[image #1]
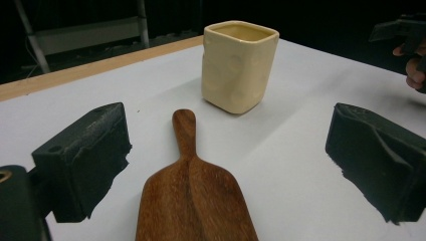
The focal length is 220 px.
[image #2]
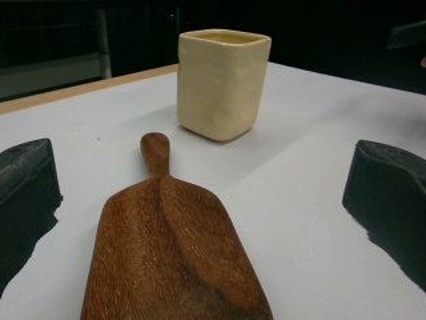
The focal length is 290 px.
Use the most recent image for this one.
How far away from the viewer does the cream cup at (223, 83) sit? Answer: 0.292m.
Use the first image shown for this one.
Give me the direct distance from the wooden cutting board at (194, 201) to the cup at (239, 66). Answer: 0.174m.
